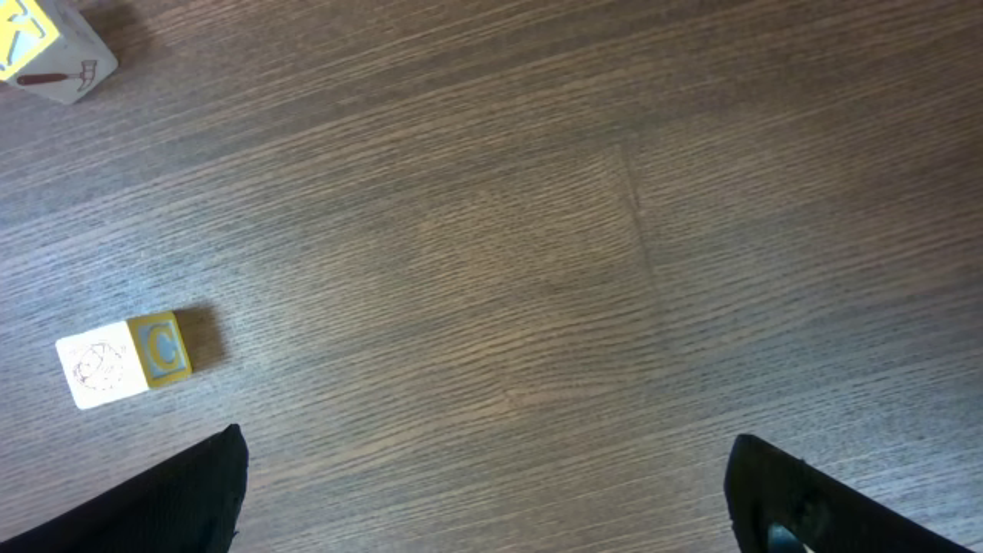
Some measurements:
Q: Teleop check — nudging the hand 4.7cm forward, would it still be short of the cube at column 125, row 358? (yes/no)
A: Yes
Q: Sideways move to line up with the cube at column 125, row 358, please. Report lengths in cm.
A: 14.3cm left
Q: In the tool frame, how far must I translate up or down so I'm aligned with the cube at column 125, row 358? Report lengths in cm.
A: 3.9cm down
